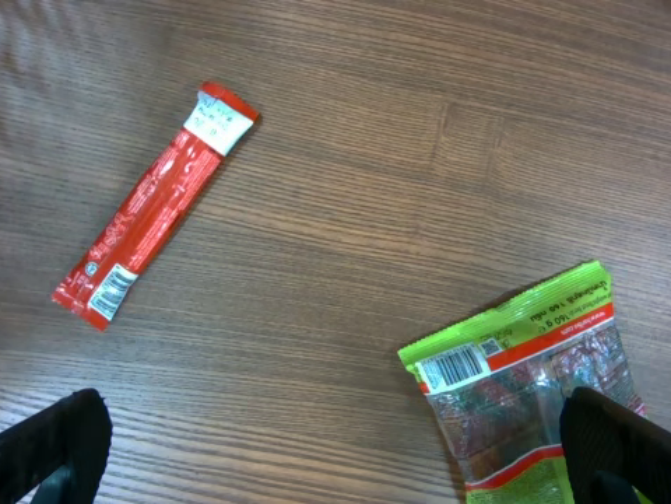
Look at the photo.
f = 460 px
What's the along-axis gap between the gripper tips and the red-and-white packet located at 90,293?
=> Something like 14.6 centimeters.
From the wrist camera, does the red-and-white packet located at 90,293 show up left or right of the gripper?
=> For the red-and-white packet located at 90,293, it's left.
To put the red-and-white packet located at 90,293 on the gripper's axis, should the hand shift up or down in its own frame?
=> Go down.
